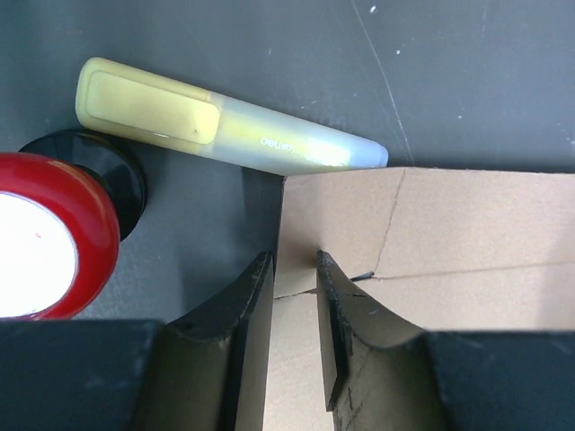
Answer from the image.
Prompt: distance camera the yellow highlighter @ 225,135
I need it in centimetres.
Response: Its depth is about 12.4 centimetres.

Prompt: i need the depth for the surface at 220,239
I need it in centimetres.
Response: I'd say 14.9 centimetres.

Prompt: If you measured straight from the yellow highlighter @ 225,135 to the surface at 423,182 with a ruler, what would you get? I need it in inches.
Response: 3.7 inches

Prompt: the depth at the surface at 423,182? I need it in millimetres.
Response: 164 millimetres, roughly.

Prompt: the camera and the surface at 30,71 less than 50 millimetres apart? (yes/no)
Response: no

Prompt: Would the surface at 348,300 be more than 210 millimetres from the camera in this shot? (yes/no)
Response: no

